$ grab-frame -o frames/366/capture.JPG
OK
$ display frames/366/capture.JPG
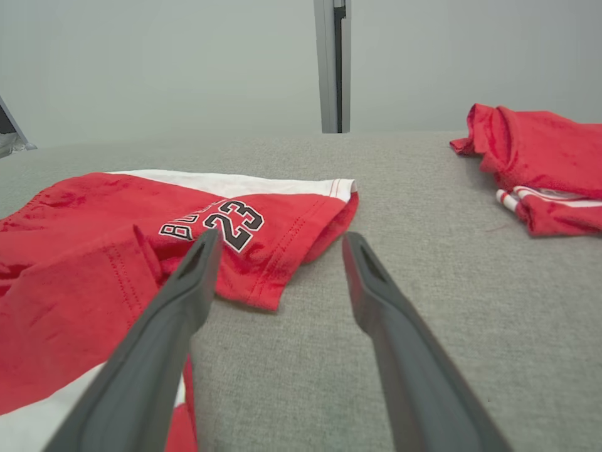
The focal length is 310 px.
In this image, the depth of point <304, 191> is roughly 0.25m.
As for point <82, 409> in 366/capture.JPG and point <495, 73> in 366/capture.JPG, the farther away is point <495, 73> in 366/capture.JPG.
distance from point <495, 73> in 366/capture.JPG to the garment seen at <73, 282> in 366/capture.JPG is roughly 0.71m
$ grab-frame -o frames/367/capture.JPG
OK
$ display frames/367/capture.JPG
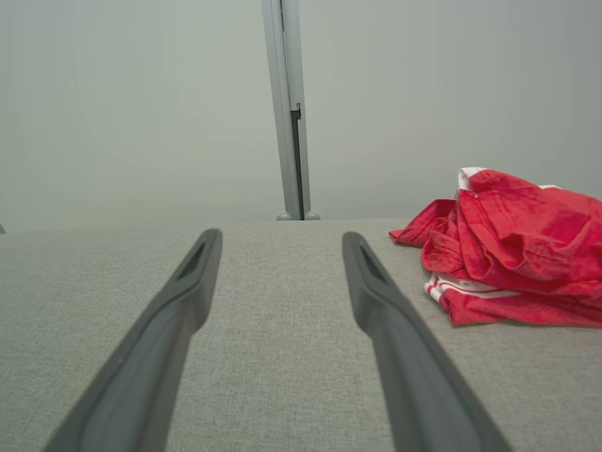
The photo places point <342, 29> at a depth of 0.58m.
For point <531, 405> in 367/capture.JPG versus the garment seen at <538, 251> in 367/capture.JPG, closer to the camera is point <531, 405> in 367/capture.JPG.
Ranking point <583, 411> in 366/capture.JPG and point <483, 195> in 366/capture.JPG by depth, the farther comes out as point <483, 195> in 366/capture.JPG.
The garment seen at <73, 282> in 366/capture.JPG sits 0.17m from the camera.
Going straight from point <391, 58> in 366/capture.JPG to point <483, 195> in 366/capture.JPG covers 0.45m.
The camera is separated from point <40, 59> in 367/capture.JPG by 0.66m.
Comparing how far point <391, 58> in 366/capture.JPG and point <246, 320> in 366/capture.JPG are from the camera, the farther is point <391, 58> in 366/capture.JPG.
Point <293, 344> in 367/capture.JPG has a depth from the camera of 0.25m.
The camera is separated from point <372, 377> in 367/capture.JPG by 0.22m.
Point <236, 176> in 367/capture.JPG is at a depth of 0.74m.
